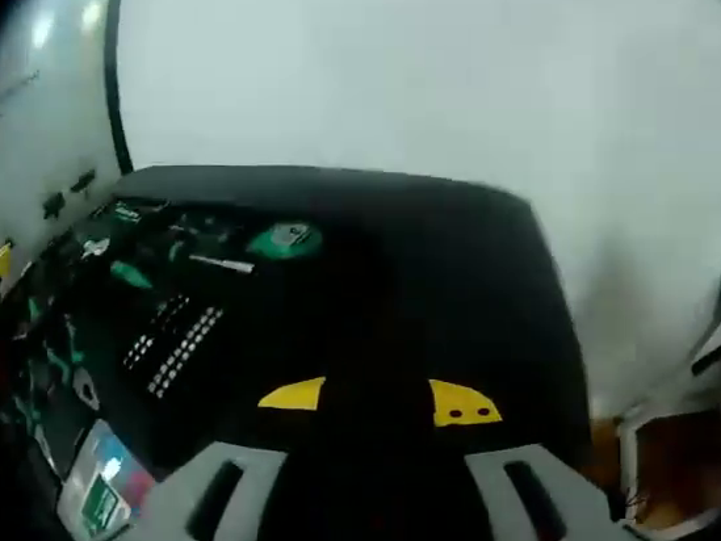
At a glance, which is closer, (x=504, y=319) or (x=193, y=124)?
(x=504, y=319)

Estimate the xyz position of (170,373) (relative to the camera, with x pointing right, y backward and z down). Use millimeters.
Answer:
(-119, -134, 65)

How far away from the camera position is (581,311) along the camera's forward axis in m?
0.476

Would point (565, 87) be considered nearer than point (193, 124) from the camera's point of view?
Yes

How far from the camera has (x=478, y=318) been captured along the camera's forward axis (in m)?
0.189

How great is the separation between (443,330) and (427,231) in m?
0.136

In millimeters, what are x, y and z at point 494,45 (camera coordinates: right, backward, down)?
(189, -268, -327)

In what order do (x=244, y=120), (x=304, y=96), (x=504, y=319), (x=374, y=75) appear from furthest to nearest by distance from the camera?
(x=244, y=120), (x=304, y=96), (x=374, y=75), (x=504, y=319)

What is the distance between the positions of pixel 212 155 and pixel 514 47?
0.689m

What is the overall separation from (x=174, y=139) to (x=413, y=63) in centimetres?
68.5

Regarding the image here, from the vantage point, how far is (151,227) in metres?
0.286

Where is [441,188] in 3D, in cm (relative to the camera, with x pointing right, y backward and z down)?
(12.1, -39.1, -12.3)

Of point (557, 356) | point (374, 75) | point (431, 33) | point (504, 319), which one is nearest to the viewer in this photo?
point (557, 356)

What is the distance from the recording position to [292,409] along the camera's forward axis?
0.087 metres

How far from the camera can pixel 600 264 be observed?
0.398 meters

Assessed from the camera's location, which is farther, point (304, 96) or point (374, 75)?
point (304, 96)

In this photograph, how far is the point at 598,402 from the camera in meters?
0.615

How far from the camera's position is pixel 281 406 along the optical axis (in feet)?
0.290

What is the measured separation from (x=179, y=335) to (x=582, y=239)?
591mm

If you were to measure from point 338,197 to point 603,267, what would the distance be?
0.524 metres

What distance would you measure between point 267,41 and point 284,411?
581 mm

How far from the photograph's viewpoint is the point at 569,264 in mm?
431

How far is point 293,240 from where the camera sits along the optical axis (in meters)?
0.229
